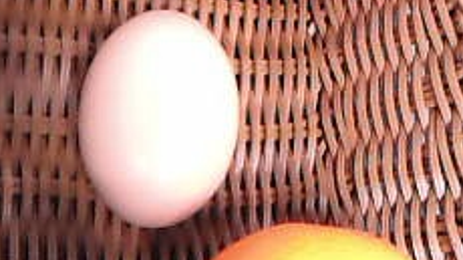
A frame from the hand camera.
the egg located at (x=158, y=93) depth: 0.239 m
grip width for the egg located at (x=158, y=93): 0.043 m
